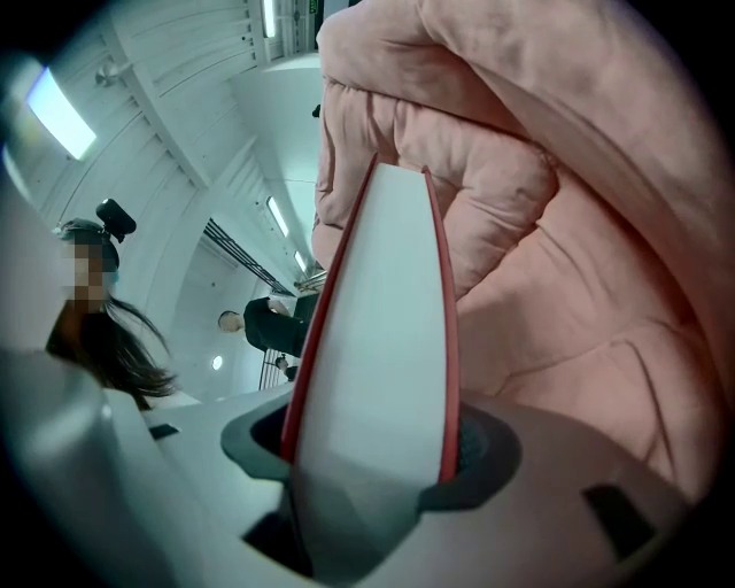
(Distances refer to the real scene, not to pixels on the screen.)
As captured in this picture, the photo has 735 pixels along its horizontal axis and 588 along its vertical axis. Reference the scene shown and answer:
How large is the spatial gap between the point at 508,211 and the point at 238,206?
10.138 feet

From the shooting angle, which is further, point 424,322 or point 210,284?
point 210,284

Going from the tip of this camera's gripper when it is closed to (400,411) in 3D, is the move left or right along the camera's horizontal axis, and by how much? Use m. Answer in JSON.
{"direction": "right", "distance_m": 0.021}

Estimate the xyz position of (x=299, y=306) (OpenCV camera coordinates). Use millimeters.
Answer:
(-2341, 319, 5597)

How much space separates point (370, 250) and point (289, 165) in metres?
3.426

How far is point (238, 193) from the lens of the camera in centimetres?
213.0

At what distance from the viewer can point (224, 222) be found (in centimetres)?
209.0

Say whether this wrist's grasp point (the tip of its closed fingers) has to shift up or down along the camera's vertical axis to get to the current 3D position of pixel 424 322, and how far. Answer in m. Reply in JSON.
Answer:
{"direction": "up", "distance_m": 0.040}

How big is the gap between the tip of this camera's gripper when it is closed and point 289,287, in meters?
5.565

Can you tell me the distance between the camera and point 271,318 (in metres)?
1.408

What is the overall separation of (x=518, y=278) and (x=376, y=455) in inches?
11.40

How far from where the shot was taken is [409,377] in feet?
0.251

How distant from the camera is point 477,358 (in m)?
0.262

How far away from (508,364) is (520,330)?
2.20 inches

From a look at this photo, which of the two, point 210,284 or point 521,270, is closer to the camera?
point 521,270

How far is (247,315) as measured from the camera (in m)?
1.369

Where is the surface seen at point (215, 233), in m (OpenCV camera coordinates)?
(-2.954, -1.214, 2.587)

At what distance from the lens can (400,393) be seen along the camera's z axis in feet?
0.241

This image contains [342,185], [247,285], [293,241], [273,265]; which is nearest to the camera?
[342,185]

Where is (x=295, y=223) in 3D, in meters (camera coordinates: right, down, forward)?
(-1.784, -1.794, 3.873)

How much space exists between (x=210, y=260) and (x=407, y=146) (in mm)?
5617

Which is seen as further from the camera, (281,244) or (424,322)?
(281,244)

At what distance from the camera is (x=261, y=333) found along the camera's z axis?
1.365m

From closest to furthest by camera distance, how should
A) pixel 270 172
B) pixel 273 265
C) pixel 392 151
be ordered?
1. pixel 392 151
2. pixel 270 172
3. pixel 273 265

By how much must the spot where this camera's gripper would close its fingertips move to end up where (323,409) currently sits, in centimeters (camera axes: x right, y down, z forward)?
(-1.4, -0.2, -3.8)

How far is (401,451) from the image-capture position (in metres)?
0.062

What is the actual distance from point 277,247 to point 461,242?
14.029 ft
